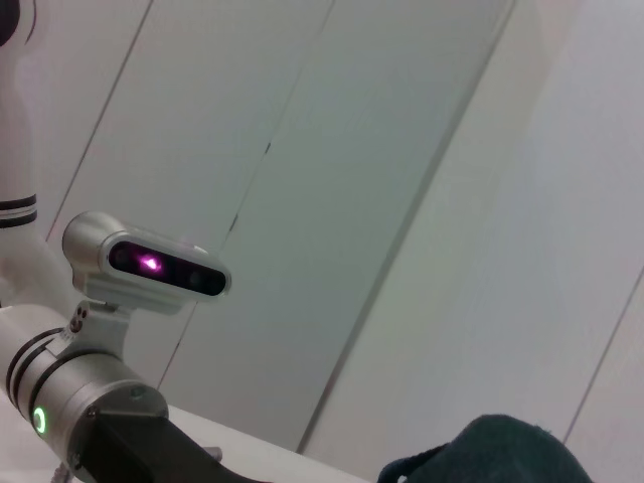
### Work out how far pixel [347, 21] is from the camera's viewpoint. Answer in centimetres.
119 cm

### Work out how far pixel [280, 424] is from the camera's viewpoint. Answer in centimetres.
131 cm

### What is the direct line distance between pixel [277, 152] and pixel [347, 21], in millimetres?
288 mm

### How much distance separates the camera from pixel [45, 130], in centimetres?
119 cm

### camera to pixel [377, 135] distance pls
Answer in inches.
49 in

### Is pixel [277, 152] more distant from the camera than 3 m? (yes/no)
No

